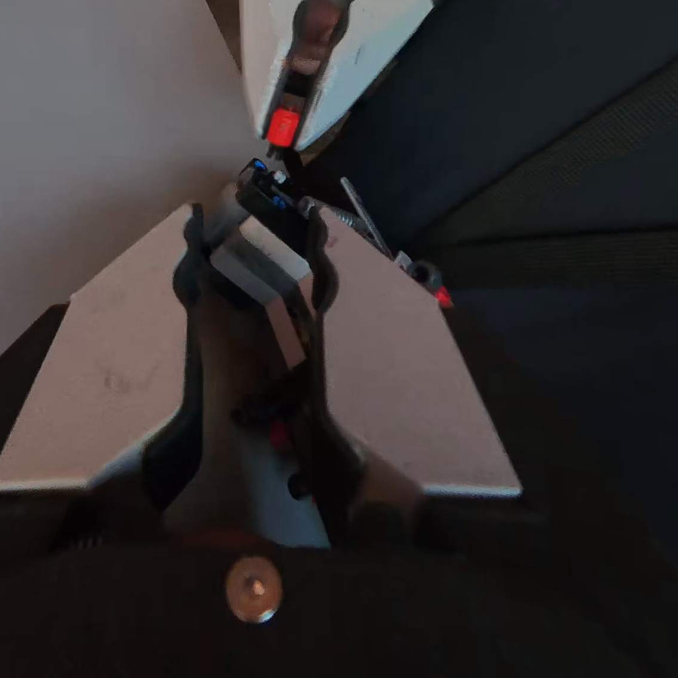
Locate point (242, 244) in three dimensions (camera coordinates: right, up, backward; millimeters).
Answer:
(-31, 30, -145)

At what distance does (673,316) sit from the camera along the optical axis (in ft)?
0.596

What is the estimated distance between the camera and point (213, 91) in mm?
219

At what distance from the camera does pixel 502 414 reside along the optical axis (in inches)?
3.19

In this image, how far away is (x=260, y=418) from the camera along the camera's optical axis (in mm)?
171

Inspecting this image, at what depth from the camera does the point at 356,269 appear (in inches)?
4.14

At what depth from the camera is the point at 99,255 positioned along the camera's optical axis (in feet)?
0.515

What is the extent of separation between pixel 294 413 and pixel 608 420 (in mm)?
117

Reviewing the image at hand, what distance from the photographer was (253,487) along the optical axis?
0.562 feet

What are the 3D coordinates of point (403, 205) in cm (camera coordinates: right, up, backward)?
(3.0, 6.7, -23.5)

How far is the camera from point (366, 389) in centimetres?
8.1

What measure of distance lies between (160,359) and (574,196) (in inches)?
6.96

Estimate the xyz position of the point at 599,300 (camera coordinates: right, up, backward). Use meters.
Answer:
(0.091, 0.017, -0.192)

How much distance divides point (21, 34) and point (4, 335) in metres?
0.130

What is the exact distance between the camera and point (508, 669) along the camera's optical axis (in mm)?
54
